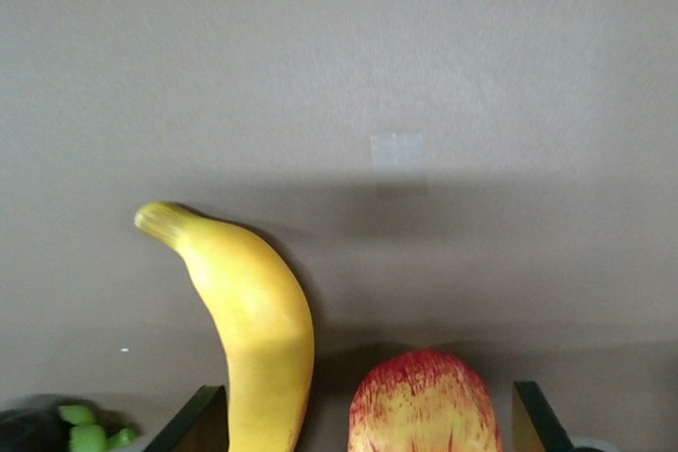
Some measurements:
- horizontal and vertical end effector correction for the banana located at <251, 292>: 0.054 meters to the left and 0.024 meters up.
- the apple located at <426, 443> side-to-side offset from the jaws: 0.019 meters to the right.
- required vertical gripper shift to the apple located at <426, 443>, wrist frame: 0.025 meters down.
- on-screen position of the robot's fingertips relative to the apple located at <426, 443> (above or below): Above.
